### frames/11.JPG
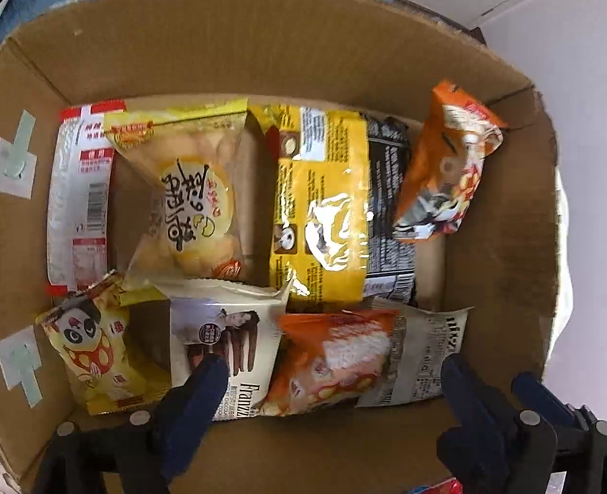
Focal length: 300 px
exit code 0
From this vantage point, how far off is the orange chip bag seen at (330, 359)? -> Its depth is about 15.1 centimetres.
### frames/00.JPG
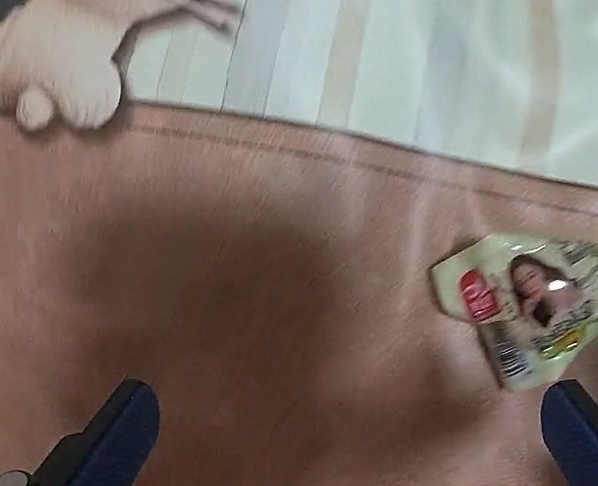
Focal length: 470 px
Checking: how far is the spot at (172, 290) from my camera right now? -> Estimated at 19.0 centimetres.
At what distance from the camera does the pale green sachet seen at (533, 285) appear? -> 16.1 centimetres.
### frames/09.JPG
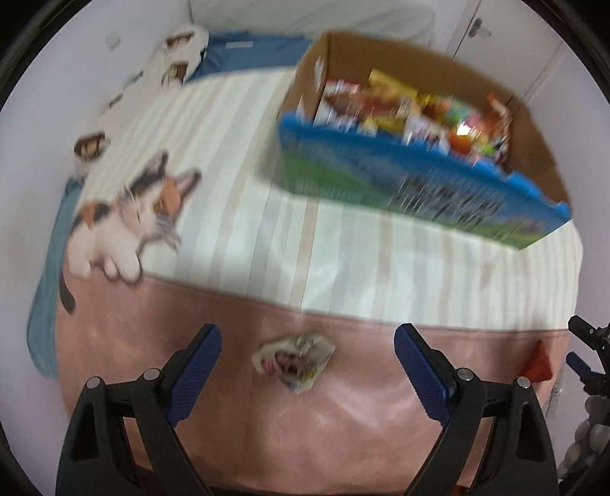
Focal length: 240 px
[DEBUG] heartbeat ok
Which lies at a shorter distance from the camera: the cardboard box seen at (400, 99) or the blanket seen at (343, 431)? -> The blanket is nearer the lens.
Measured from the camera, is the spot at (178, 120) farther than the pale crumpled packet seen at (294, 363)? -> yes
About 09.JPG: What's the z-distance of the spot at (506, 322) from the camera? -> Close to 21.8 centimetres.
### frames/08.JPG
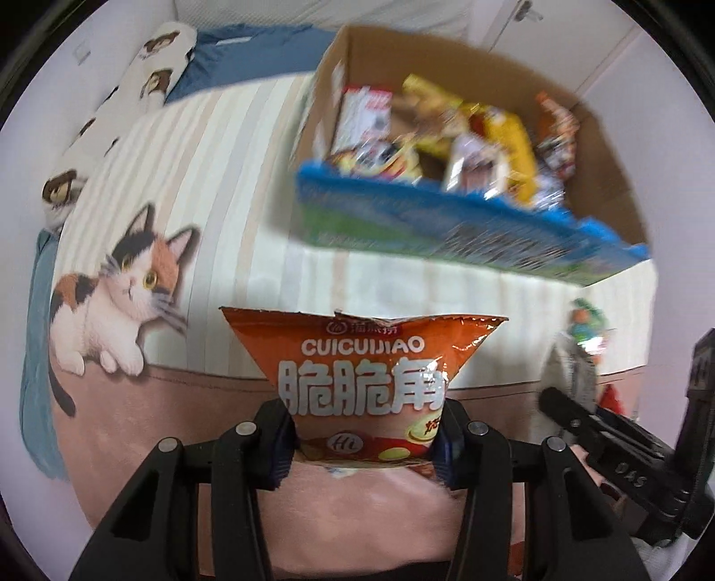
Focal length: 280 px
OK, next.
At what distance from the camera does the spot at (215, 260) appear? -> Approximately 21.8 centimetres.
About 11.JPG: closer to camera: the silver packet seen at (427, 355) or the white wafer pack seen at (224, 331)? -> the white wafer pack
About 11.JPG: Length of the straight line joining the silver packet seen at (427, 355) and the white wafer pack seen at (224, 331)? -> Estimated: 12.9 centimetres.
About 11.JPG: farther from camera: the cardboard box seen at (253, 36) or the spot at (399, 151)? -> The spot at (399, 151) is further.
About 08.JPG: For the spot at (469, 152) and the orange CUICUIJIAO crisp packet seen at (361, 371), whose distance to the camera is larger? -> It would be the spot at (469, 152).
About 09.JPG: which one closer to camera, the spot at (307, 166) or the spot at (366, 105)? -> The spot at (307, 166) is the nearer one.
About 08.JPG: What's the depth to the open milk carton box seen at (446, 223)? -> 18.1 centimetres or so.
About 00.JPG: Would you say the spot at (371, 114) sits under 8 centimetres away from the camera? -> no
